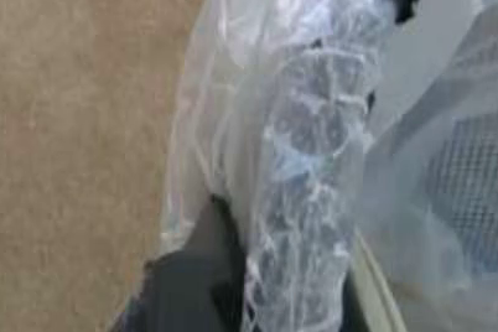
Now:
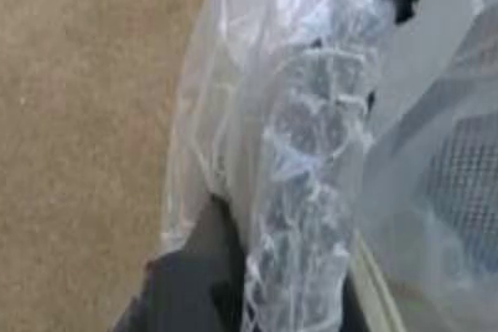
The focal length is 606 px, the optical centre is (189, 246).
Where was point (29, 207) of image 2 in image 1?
[38, 230]
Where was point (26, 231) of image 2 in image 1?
[36, 253]
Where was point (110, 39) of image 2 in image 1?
[118, 64]
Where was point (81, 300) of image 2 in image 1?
[88, 322]
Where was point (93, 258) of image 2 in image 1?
[101, 281]
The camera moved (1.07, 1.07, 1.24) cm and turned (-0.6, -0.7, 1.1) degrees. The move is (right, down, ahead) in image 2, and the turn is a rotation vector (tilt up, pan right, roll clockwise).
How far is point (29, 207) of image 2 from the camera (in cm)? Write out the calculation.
Same point in image 1: (38, 230)
Lens distortion: small, but non-square pixels can throw off triangulation
Depth by eye: about 47.4 cm
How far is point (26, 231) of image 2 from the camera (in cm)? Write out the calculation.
Same point in image 1: (36, 253)
Lens distortion: small
With the camera's turn undone = (36, 253) rotated by (0.6, 0.7, -1.1) degrees = (44, 249)
Parallax in x = 44 - 26 = 18 px
Pixels from centre = 44 - 189 = -145 px
Depth = (focal length * move right - pixels from centre * move ahead) / parallax = (606 * 1.07 - (-145) * 1.24) / 18 = (648.42 - (-179.8)) / 18 = 828.22 / 18 = 46.0 cm
